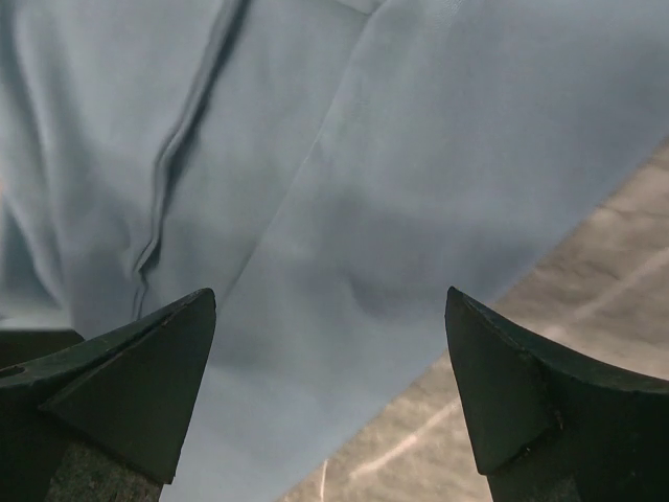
Input: Check whether the distance from the camera to the surface at (433, 16) exceeds 8 cm.
a: No
b: Yes
Output: b: Yes
Input: how far away is the surface at (493, 387) from the camera in this shot
a: 21.3 cm
b: 9.9 cm
c: 45.8 cm
Output: b: 9.9 cm
Input: How far off is the surface at (158, 322) from whoever took this picture?
a: 3.3 cm
b: 10.8 cm
c: 5.9 cm
Output: b: 10.8 cm
Input: From this vantage point, how far off is the surface at (292, 457)?
a: 17.3 cm
b: 25.6 cm
c: 11.7 cm
Output: b: 25.6 cm
Input: From the camera, how far is the surface at (526, 414)?
a: 8.2 cm
b: 4.9 cm
Output: a: 8.2 cm
Input: The surface at (501, 390) is how far from the camera?
a: 9.5 cm
b: 14.7 cm
Output: a: 9.5 cm
